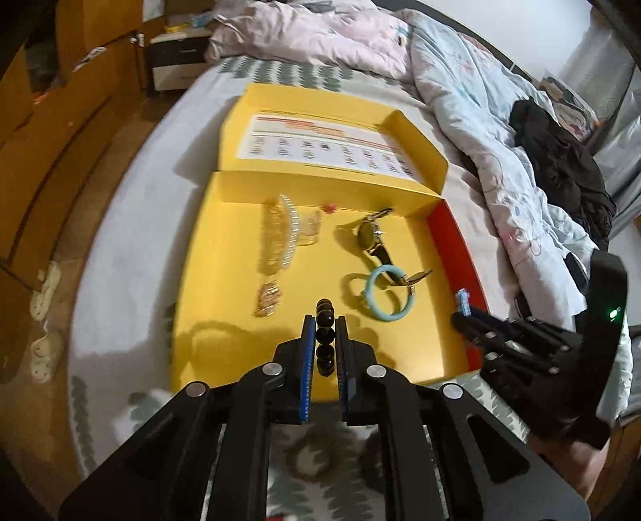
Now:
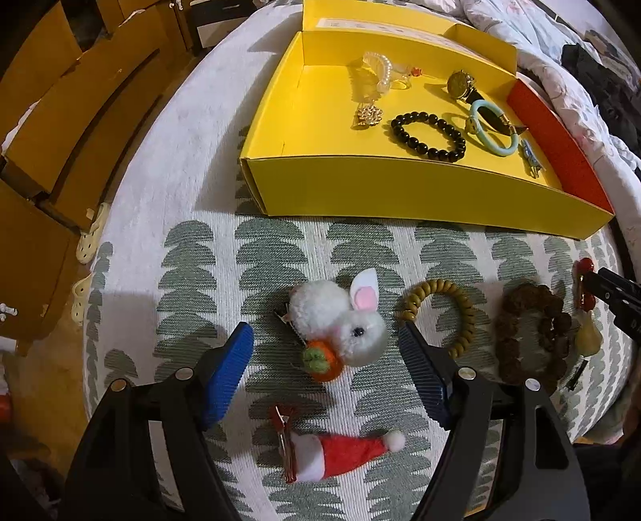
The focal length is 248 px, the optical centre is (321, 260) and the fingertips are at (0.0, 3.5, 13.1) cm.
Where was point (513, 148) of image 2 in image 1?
[406, 310]
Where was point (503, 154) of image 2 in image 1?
[394, 319]
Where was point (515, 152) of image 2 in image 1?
[408, 313]
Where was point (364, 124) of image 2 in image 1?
[262, 312]
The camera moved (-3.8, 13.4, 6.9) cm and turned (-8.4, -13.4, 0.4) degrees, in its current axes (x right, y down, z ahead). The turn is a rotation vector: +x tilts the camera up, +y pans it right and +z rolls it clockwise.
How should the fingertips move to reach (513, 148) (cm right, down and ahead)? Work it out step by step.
Same point in image 1: (406, 310)
Lens distortion: too large to triangulate
Depth: about 17.7 cm
Right of the camera: about 19.5 cm
Down from the camera: about -11.4 cm
From the fingertips = (right, down, depth) - fingertips = (19.5, -11.4, 17.7) - (0.0, 3.5, 13.1) = (19.5, -14.9, 4.6) cm
Between the fingers? no
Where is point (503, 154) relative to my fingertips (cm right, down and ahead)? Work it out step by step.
Same point in image 1: (394, 319)
Lens distortion: too large to triangulate
Depth: about 18.1 cm
Right of the camera: about 18.1 cm
Down from the camera: about -10.6 cm
From the fingertips = (right, down, depth) - fingertips = (18.1, -10.6, 18.1) - (0.0, 3.5, 13.1) = (18.1, -14.1, 5.0) cm
Between the fingers? no
